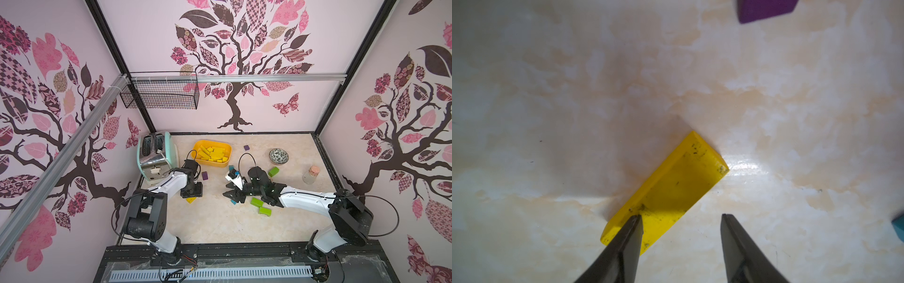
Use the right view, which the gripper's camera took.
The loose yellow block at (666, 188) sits 2.3 centimeters from the gripper's fingertips.
